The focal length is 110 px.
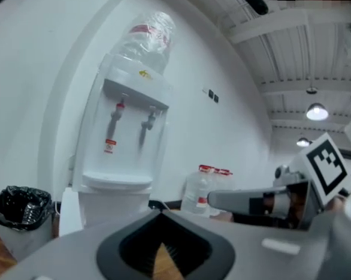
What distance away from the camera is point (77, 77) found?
0.50m

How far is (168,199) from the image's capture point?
0.95 m

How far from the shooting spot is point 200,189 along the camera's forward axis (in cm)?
92.5

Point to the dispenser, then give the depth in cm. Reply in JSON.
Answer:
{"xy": [123, 138], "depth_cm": 33.9}

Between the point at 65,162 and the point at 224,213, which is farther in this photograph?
the point at 224,213

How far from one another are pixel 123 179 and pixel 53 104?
1.511 feet

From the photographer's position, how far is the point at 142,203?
1.178 feet

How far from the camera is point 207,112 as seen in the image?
128.3 cm

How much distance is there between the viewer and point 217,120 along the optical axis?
1.42m

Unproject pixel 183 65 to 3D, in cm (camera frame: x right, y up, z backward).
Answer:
(10.5, 75.8, -108.2)

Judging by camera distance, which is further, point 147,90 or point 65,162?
point 65,162

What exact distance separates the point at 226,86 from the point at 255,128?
62.40 inches

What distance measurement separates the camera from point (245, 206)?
0.11m

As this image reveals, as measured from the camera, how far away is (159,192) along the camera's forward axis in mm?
891

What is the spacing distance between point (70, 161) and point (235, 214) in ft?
2.58

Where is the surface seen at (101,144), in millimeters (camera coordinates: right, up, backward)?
(-218, -9, -291)

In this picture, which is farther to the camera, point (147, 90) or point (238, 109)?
point (238, 109)

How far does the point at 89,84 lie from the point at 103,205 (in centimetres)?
71.0
